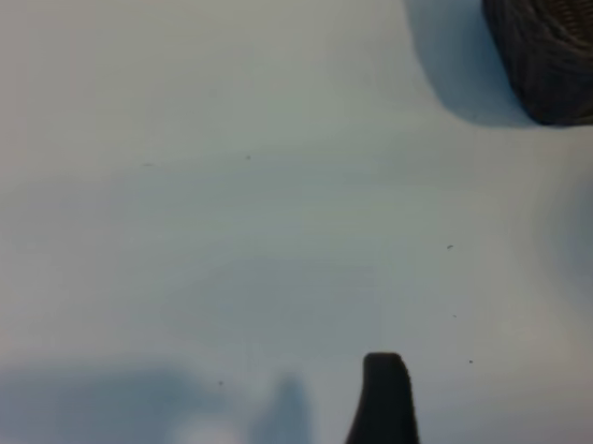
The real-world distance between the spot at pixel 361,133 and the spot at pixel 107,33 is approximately 208 mm.
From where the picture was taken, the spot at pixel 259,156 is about 373 mm away.
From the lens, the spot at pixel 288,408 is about 298 mm away.
